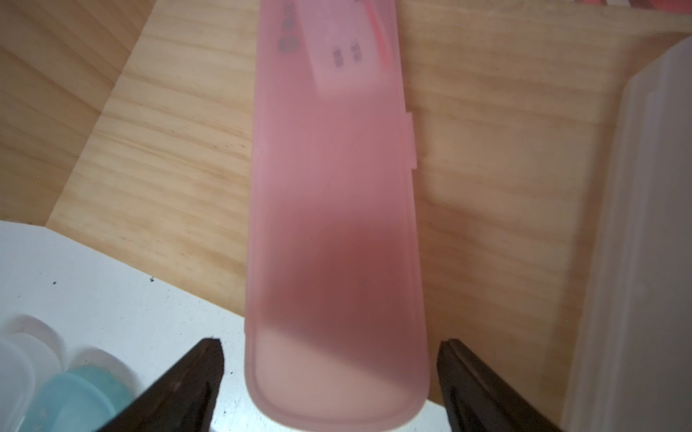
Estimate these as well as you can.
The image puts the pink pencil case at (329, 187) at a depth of 11.2 cm.
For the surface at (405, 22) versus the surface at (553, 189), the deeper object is the surface at (405, 22).
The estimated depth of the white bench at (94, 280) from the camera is 21.3 cm.
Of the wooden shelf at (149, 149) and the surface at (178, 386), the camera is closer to the surface at (178, 386).
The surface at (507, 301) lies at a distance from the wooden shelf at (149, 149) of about 20.7 cm.
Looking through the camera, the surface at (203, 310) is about 19.3 cm away.
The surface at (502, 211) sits 11.2 cm from the camera.
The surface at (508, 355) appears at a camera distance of 10.0 cm.
